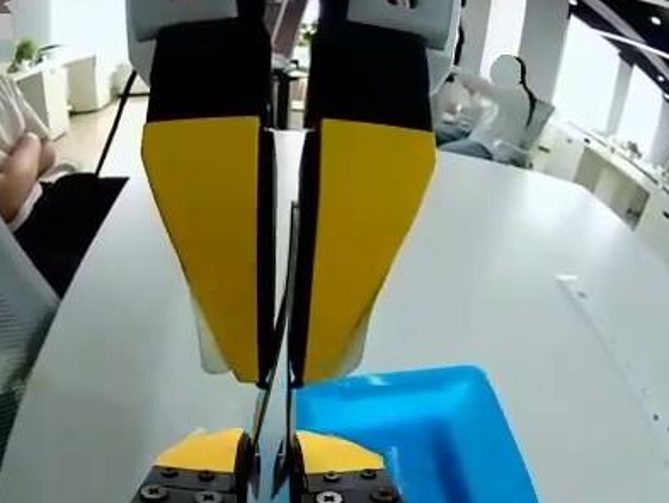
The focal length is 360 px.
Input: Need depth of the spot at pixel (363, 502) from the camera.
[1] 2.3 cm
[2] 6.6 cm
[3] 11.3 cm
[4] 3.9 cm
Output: 2
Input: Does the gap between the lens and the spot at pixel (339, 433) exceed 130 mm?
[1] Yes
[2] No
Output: 1
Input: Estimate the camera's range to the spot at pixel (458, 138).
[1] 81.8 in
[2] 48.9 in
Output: 1
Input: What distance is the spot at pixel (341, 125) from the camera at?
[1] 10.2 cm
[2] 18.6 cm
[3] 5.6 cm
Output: 3
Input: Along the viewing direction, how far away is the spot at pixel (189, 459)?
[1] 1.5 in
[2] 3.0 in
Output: 2
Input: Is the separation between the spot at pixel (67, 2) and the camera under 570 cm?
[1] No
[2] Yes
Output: 2
